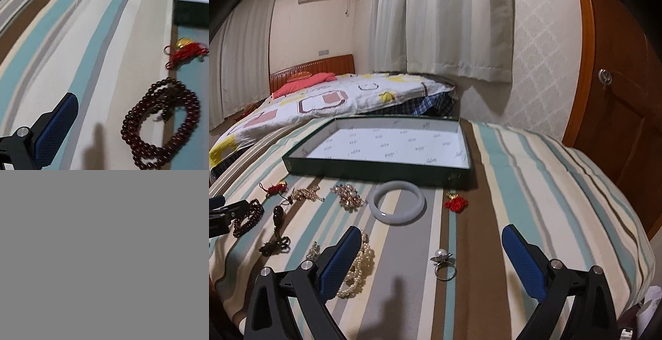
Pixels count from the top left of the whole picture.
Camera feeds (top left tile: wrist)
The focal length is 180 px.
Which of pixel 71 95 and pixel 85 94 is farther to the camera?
pixel 85 94

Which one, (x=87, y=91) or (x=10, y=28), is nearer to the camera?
(x=87, y=91)

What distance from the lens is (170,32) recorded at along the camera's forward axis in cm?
18.8

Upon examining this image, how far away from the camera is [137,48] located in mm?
184

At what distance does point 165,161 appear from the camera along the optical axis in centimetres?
11.9

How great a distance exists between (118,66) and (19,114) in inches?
4.63

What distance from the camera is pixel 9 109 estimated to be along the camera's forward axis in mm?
171

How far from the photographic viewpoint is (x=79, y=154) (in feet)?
0.448

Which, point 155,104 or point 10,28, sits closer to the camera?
point 155,104

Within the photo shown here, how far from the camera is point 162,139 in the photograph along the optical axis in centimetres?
12.9

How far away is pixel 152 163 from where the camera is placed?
0.119 m

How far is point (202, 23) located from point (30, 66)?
0.709 ft

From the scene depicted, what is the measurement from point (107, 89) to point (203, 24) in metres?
0.139

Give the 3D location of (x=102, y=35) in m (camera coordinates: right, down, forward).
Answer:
(-0.004, -0.059, 0.205)

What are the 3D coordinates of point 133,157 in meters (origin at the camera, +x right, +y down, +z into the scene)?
(0.019, 0.056, 0.125)

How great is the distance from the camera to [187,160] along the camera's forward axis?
116 mm
